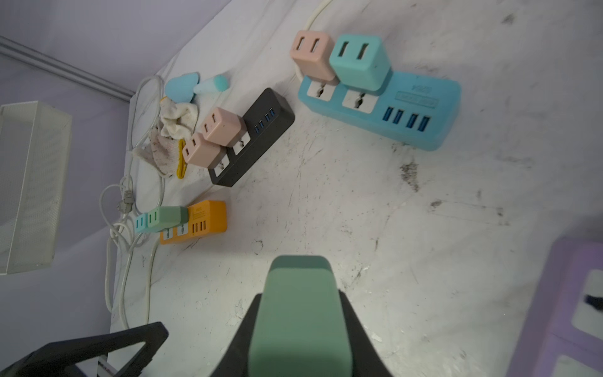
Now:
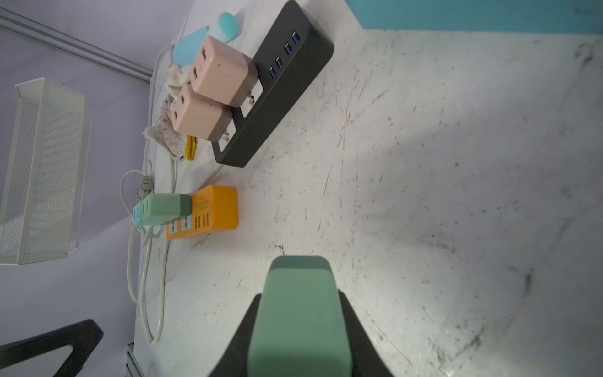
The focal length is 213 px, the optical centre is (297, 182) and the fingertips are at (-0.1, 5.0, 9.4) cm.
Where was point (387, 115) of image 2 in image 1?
[323, 162]
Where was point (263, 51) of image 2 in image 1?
[249, 113]
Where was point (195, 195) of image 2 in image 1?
[192, 207]
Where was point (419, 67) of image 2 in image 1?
[337, 139]
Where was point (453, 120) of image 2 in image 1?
[351, 169]
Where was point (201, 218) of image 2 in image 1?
[198, 224]
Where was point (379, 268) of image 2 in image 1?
[319, 247]
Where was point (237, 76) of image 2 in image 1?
[234, 130]
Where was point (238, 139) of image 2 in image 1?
[231, 168]
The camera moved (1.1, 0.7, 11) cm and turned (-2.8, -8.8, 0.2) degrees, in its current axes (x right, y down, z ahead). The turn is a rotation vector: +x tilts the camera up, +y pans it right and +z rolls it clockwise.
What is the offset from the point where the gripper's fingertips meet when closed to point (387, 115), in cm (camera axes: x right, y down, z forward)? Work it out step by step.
Match in image 1: (323, 162)
Lens distortion: small
With the camera's turn undone = (323, 162) rotated by (2.8, 8.8, -0.2) degrees = (357, 150)
Disparity in y = 150 - 115 = 35 px
Pixels from centre = 150 - 182 = -32 px
Depth = (focal length × move down - pixels from centre × move ahead) / disparity = (213 × 0.7 - (-32) × 11) / 35 = (149.1 - (-352)) / 35 = 501.1 / 35 = 14.3 cm
Right of the camera ≈ 6.1 cm
Down from the camera ≈ -4.2 cm
Offset = (right, down, depth) - fingertips = (6.1, -4.2, 14.3) - (-0.1, 5.0, 9.4) = (6.2, -9.2, 4.9) cm
Between the fingers? no
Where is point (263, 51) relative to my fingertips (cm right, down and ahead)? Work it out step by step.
Match in image 1: (249, 113)
Lens distortion: small
With the camera's turn undone = (249, 113) rotated by (2.8, 8.8, -0.2) degrees = (282, 103)
Disparity in y = 103 - 51 = 52 px
Pixels from centre = 103 - 182 = -79 px
Depth = (focal length × move down - pixels from centre × move ahead) / disparity = (213 × 0.7 - (-79) × 11) / 52 = (149.1 - (-869)) / 52 = 1018.1 / 52 = 19.6 cm
Right of the camera ≈ -3.2 cm
Down from the camera ≈ -11.3 cm
Offset = (right, down, depth) - fingertips = (-3.2, -11.3, 19.6) - (-0.1, 5.0, 9.4) = (-3.1, -16.3, 10.2) cm
Between the fingers? no
